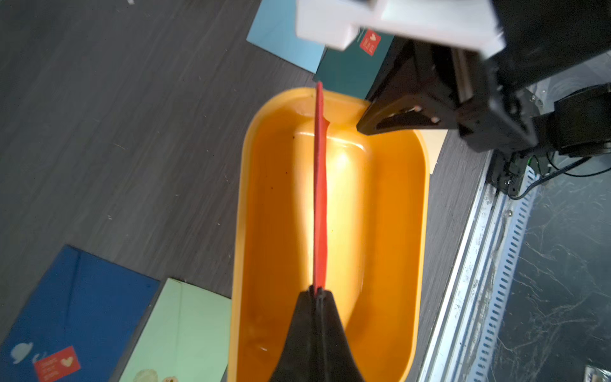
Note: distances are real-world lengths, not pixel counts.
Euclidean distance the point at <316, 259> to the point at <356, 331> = 18.8cm
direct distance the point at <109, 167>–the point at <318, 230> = 29.9cm
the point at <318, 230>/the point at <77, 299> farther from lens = the point at <77, 299>
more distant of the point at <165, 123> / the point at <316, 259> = the point at <165, 123>
